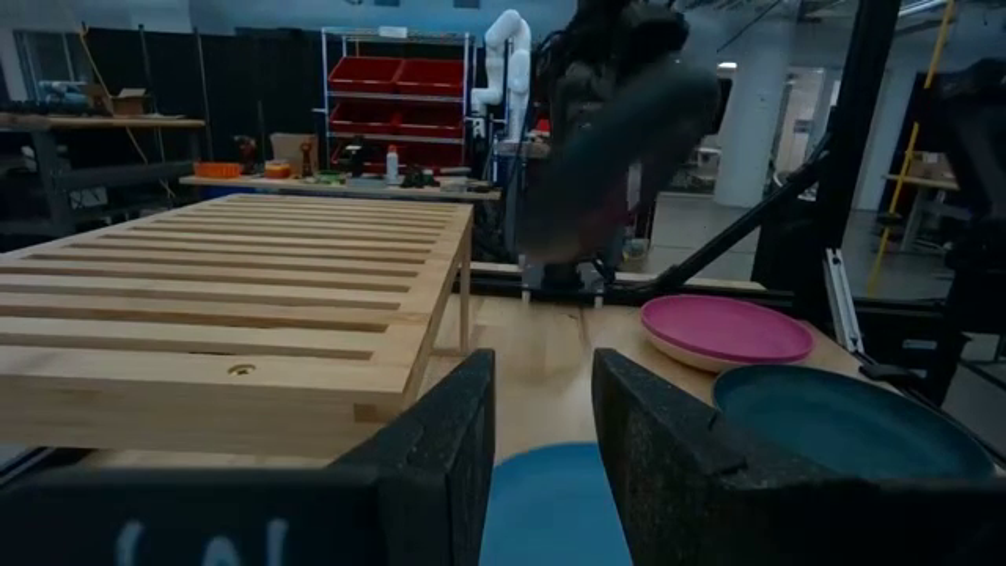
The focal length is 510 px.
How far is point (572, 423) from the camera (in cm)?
44.9
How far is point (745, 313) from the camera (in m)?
0.66
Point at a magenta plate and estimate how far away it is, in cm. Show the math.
Pixel: (726, 329)
Endpoints: (643, 329), (812, 342)
Size in pixels = sqrt((812 - 643)^2 + (342 - 329)^2) = 169 px
Physical size ≈ 19.1 cm
Distance = focal length * physical size / size in pixels = 510 * 19.1 / 169 = 57.6 cm
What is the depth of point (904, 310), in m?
0.73
